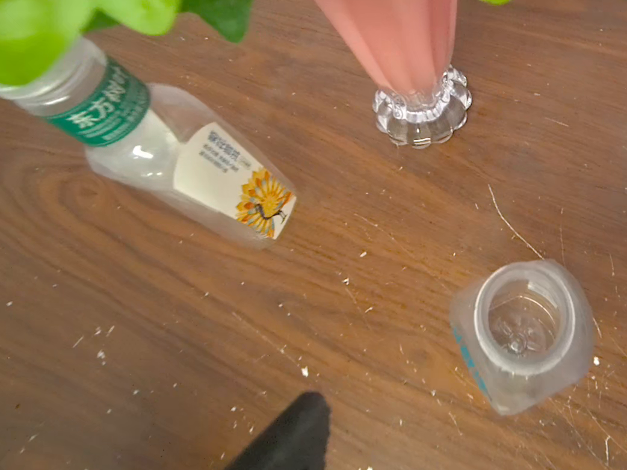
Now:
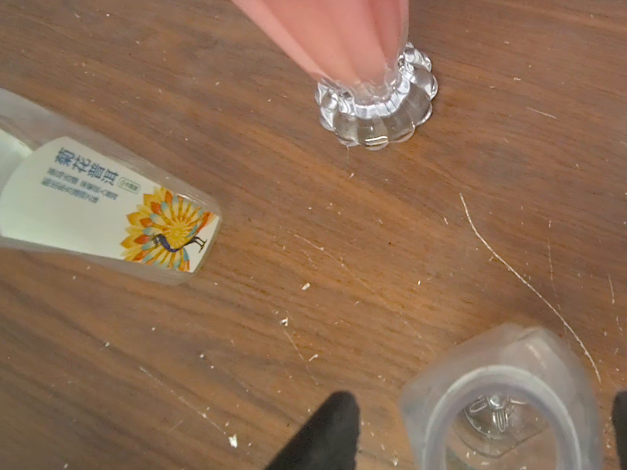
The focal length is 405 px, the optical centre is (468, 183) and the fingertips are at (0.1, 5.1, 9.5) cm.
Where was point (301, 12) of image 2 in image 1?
[381, 37]
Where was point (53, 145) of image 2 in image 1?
[208, 127]
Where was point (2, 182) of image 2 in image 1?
[179, 150]
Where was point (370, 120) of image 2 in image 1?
[418, 124]
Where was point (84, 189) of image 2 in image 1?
[220, 161]
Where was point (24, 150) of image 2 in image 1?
[192, 130]
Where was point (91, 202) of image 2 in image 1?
[223, 172]
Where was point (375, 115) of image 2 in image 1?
[422, 120]
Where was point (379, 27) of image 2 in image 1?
[434, 49]
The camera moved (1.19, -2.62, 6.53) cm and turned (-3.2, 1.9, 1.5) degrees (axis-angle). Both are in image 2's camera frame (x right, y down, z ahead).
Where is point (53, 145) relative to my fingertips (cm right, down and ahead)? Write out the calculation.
Same point in image 1: (208, 127)
Lens distortion: small
Without the rotation = (208, 127) rotated by (3.2, -1.9, -1.5) degrees = (184, 109)
Shift in x = 184 - 53 = 131 px
Pixels from centre = 184 - 468 = -284 px
Depth = (focal length * move right - pixels from centre * move ahead) / shift = (405 * 1.19 - (-284) * 6.53) / 131 = (481.95 - (-1854.52)) / 131 = 2336.47 / 131 = 17.8 cm
Right of the camera ≈ -18.4 cm
Down from the camera ≈ -1.6 cm
From the fingertips = (right, down, depth) - fingertips = (-18.4, -1.6, 17.8) - (0.1, 5.1, 9.5) = (-18.5, -6.7, 8.3) cm
Between the fingers? no
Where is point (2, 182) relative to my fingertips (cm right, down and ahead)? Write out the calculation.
Same point in image 1: (179, 150)
Lens distortion: small
Without the rotation = (179, 150) rotated by (3.2, -1.9, -1.5) degrees = (155, 134)
Shift in x = 155 - 2 = 153 px
Pixels from centre = 155 - 468 = -313 px
Depth = (focal length * move right - pixels from centre * move ahead) / shift = (405 * 1.19 - (-313) * 6.53) / 153 = (481.95 - (-2043.89)) / 153 = 2525.84 / 153 = 16.5 cm
Right of the camera = (x - centre x) * depth / focal length = (2 - 468) * 16.5 / 405 = -19.0 cm
Down from the camera = (y - centre y) * depth / focal length = (182 - 183) * 16.5 / 405 = 0.0 cm
From the fingertips = (right, down, depth) - fingertips = (-19.0, 0.0, 16.5) - (0.1, 5.1, 9.5) = (-19.1, -5.1, 7.0) cm
Between the fingers? no
